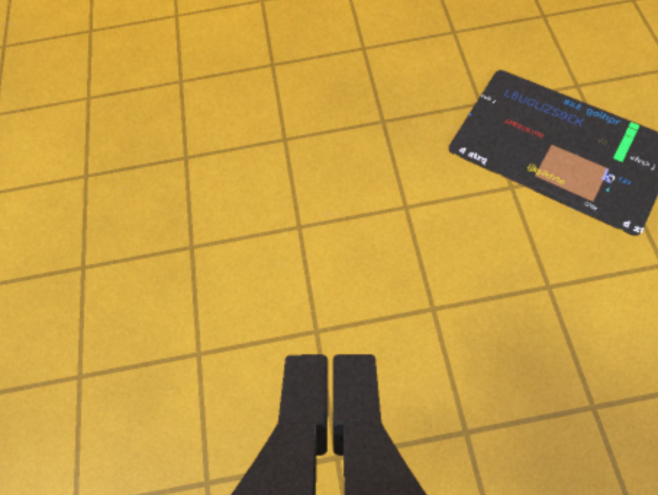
Give me the depth of the card near (567, 150).
Answer:
0.265 m
Estimate the camera's range to pixel (5, 357).
Answer:
0.246 m
Camera-wise, pixel (81, 494) or pixel (631, 61), which is closer?
Answer:
pixel (81, 494)
Is the distance from the camera to pixel (218, 455) smaller than the distance from the camera to pixel (128, 199)?
Answer:
yes
Of pixel (229, 430) and pixel (307, 122), which has the smaller depth?
Answer:
pixel (229, 430)
